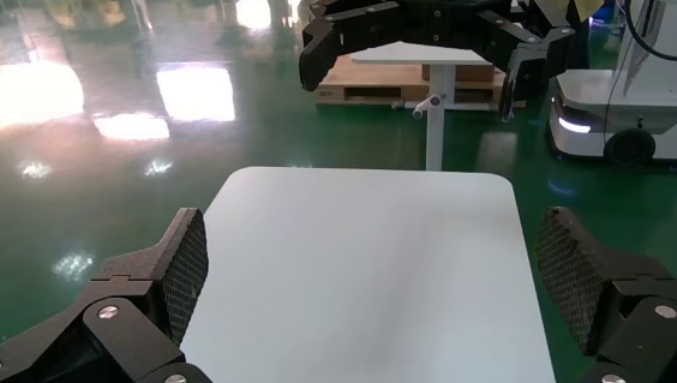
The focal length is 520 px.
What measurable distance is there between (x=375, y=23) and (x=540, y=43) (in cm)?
9.6

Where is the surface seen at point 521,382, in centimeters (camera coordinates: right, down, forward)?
(21.7, 22.7, 62.1)

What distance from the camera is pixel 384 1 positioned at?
33.0 cm

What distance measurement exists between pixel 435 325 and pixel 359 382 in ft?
0.44

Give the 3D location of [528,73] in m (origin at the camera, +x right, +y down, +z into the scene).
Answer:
(0.100, -0.062, 0.277)

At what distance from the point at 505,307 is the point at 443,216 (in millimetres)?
212

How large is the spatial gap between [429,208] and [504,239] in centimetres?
13.7

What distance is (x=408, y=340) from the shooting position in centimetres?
67.3

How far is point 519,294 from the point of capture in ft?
2.42

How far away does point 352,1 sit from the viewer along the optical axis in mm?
326

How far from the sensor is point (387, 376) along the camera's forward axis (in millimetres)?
627

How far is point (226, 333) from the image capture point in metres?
0.68

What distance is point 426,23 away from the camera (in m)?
0.32

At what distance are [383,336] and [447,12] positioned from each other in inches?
18.43

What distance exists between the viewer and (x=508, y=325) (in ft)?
2.27

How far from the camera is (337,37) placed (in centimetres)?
29.9

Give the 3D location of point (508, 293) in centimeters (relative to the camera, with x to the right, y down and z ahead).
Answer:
(24.0, 14.5, 74.2)
